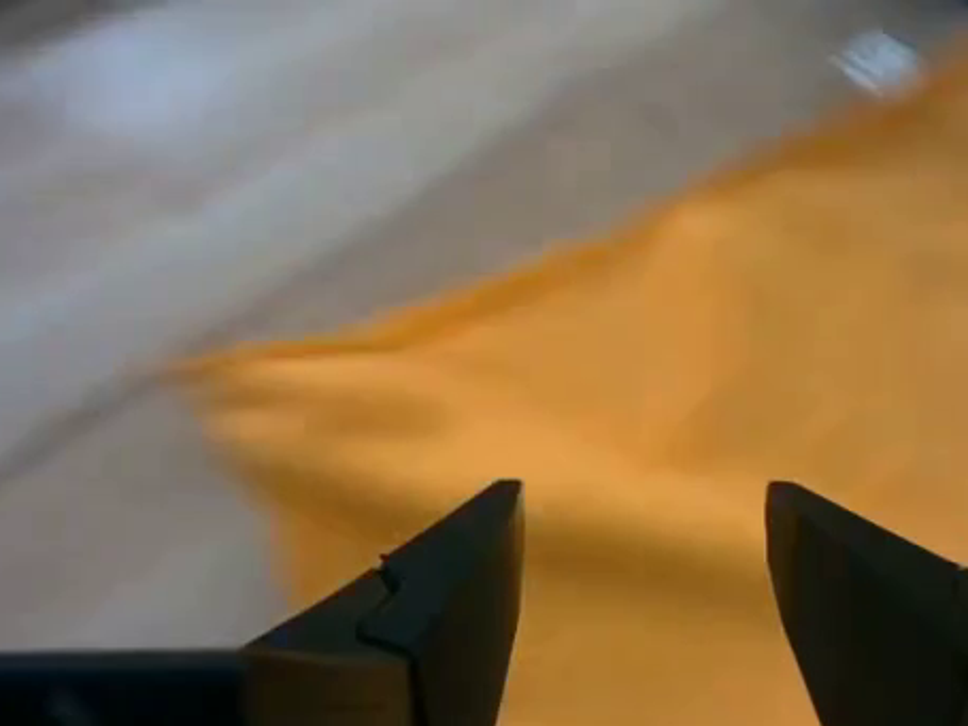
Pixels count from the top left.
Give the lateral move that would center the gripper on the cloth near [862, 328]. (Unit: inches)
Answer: From here, 3.3 in right.
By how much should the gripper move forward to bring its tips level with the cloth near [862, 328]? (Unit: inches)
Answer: I'd say 5.0 in.
